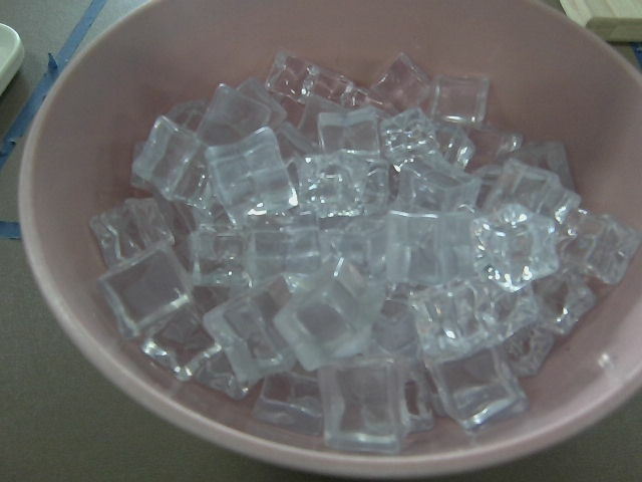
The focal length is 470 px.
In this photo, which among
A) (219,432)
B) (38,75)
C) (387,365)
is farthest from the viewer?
(38,75)

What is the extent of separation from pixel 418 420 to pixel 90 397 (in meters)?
0.135

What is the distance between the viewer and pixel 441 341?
142 millimetres

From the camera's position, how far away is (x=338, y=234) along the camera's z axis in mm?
156

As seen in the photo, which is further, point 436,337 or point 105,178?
point 105,178

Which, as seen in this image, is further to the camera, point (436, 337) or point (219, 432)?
point (436, 337)

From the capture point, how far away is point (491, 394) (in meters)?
0.137

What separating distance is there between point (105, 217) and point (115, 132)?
0.035 meters

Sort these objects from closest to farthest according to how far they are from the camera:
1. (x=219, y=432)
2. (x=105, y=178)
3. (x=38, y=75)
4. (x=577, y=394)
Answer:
(x=219, y=432), (x=577, y=394), (x=105, y=178), (x=38, y=75)

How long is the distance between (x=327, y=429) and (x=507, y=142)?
143mm

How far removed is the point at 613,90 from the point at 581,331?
89mm

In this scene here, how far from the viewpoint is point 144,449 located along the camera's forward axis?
7.12 inches

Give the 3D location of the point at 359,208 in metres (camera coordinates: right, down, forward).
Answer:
(0.014, -0.013, 0.167)

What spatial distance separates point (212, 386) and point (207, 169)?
0.242ft

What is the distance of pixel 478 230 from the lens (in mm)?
150

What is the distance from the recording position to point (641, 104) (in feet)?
0.528

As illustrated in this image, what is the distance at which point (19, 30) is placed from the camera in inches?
12.82

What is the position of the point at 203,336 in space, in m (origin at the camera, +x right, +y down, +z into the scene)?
(-0.038, 0.030, 0.148)

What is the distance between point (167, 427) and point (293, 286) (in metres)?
0.089

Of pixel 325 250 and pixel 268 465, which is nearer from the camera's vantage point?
pixel 325 250

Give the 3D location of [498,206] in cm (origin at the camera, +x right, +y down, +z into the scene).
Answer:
(6.3, -1.3, 16.6)

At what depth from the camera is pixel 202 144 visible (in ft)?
0.555

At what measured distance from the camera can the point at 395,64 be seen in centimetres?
22.1
